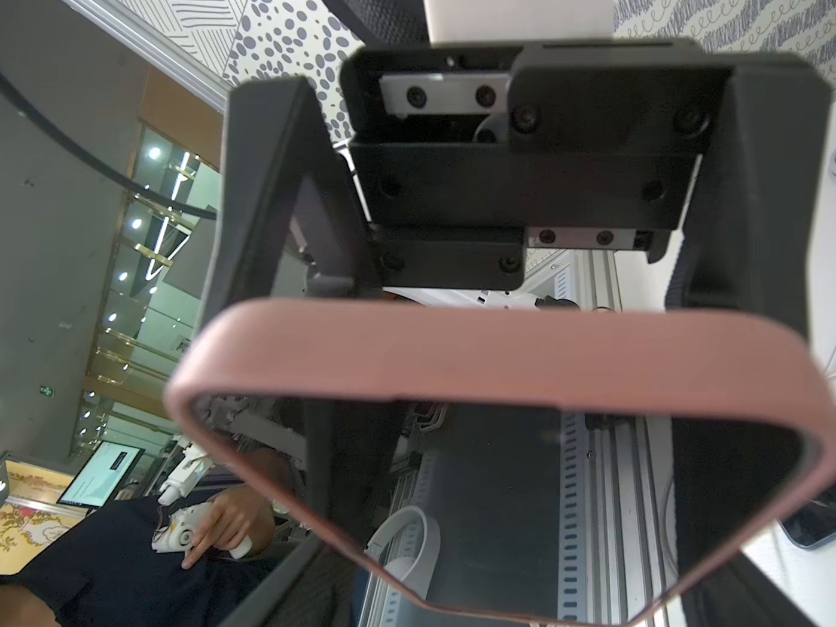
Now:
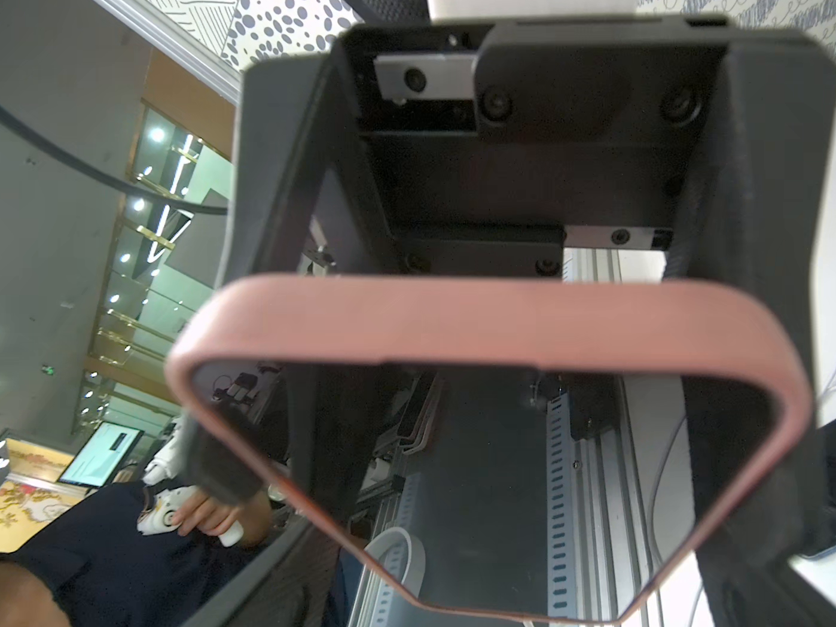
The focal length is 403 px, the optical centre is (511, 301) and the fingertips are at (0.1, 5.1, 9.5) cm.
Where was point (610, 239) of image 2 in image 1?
[595, 240]
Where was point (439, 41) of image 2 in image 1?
[438, 62]
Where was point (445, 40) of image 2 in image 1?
[443, 61]
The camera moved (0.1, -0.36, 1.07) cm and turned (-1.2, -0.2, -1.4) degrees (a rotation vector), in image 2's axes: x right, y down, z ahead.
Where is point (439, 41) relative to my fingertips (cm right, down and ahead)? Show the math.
In image 1: (438, 62)
Lens distortion: small
Without the rotation = (438, 62) rotated by (1.2, 0.2, 1.4) degrees = (445, 49)
Parallax in y = 49 - 41 = 8 px, too small to triangulate
Depth ≈ 9.5 cm
Right of the camera ≈ -1.7 cm
Down from the camera ≈ -5.7 cm
From the fingertips = (right, down, depth) - fingertips = (-1.7, -5.7, 9.5) - (0.1, 5.1, 9.5) = (-1.8, -10.8, 0.0) cm
If I closed now, would that point be between the fingertips? no
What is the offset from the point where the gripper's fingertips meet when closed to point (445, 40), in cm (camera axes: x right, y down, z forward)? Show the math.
In image 1: (443, 61)
Lens distortion: small
Without the rotation = (443, 61) rotated by (1.2, 0.2, 1.4) degrees = (450, 48)
Parallax in y = 48 - 40 = 8 px, too small to triangulate
Depth ≈ 9.5 cm
Right of the camera ≈ -1.6 cm
Down from the camera ≈ -5.7 cm
From the fingertips = (right, down, depth) - fingertips = (-1.6, -5.7, 9.5) - (0.1, 5.1, 9.5) = (-1.7, -10.8, 0.0) cm
If I closed now, would that point be between the fingertips? no
